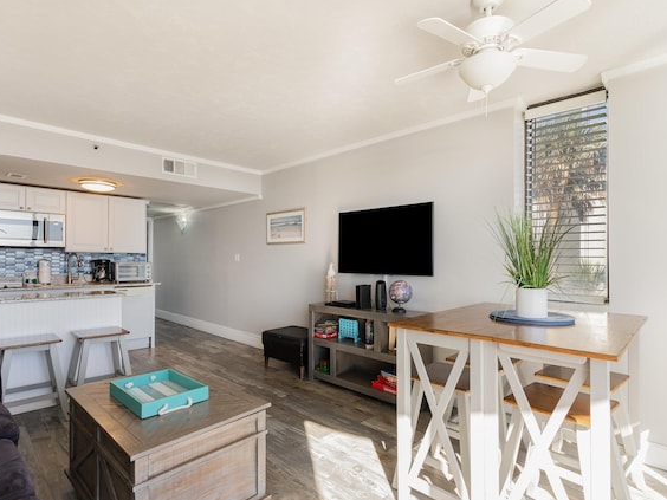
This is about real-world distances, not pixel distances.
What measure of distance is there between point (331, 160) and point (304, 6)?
2404mm

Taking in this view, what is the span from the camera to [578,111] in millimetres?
2645

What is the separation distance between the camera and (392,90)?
2660 millimetres

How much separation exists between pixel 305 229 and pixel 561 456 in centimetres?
316

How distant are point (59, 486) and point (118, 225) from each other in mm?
3932

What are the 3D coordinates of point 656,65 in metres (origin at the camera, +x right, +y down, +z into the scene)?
(1.86, -1.06, 2.18)

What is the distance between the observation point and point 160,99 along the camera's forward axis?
9.20 feet

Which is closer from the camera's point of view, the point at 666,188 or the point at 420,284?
the point at 666,188

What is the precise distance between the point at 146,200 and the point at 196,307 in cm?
185

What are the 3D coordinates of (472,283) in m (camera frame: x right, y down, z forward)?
(1.09, 0.26, 3.01)

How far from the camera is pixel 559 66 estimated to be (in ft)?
5.97

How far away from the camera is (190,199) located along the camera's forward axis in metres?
5.37

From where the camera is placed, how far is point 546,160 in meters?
2.79

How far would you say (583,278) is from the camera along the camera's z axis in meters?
2.58

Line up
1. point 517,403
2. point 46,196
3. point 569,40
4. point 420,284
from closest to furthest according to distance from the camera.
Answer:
point 517,403
point 569,40
point 420,284
point 46,196

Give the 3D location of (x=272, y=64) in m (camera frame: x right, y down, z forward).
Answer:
(-0.36, -1.11, 2.31)

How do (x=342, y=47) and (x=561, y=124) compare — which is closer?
(x=342, y=47)

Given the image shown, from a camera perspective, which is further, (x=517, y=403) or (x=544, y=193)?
(x=544, y=193)

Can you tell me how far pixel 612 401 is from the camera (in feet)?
5.59

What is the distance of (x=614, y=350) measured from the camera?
128 centimetres

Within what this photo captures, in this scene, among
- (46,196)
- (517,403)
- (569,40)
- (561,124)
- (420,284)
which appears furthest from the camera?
(46,196)

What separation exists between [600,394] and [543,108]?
7.22ft

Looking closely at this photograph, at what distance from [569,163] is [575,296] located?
92 cm
